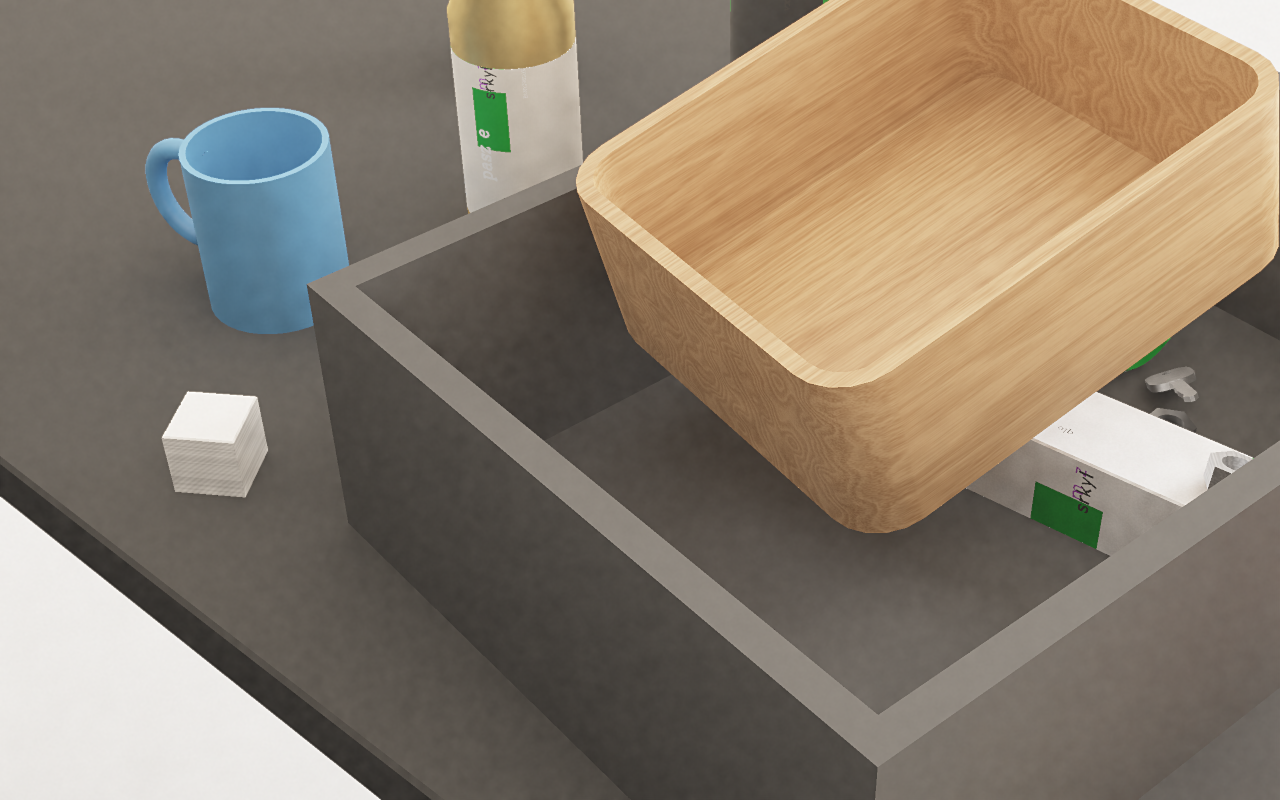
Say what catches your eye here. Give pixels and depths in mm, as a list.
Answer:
- bin (921, 209): 733 mm
- mug (256, 218): 811 mm

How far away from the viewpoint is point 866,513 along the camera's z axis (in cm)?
62.4

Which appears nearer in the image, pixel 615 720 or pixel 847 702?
pixel 847 702

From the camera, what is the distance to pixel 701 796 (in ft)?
1.909

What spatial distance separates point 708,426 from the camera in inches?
30.85

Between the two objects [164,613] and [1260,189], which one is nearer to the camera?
[1260,189]

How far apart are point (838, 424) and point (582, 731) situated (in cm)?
14.6

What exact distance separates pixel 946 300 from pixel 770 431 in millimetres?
101

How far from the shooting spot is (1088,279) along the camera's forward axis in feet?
2.003

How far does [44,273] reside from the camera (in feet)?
2.942

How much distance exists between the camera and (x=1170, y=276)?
63.7cm

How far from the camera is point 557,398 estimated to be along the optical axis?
772 mm

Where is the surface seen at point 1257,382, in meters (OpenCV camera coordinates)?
(0.272, -0.008, 0.797)

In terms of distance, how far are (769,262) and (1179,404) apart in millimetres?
198

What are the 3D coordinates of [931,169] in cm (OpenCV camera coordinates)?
(12.1, -9.5, 74.8)

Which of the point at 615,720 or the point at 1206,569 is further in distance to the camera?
the point at 615,720

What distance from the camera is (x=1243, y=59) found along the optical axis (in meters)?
0.635

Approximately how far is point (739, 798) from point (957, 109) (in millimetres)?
340
